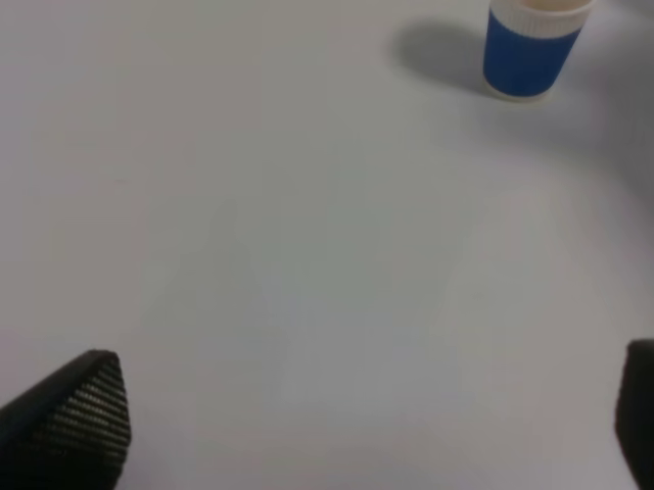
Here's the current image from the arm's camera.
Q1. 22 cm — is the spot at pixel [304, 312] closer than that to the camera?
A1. No.

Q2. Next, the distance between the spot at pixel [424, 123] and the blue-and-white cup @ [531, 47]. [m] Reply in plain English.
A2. The segment joining the spot at pixel [424, 123] and the blue-and-white cup @ [531, 47] has a length of 0.089 m.

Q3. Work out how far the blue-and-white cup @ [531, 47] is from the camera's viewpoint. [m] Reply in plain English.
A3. Looking through the camera, the blue-and-white cup @ [531, 47] is about 0.437 m away.

